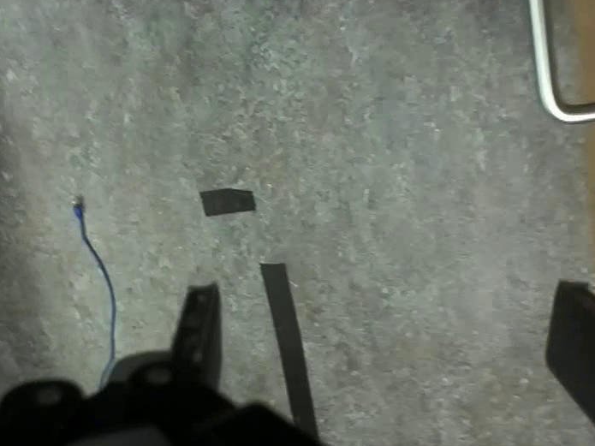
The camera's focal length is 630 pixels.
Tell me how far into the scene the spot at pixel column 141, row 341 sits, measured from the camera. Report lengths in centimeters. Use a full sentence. Measured from the camera, the spot at pixel column 141, row 341 is 133.3cm away.
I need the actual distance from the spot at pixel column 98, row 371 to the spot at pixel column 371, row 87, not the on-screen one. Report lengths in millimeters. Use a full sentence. The Euclidean distance from the spot at pixel column 98, row 371 to the spot at pixel column 371, row 87 measures 869mm.
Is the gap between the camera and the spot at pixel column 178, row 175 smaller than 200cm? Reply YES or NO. YES
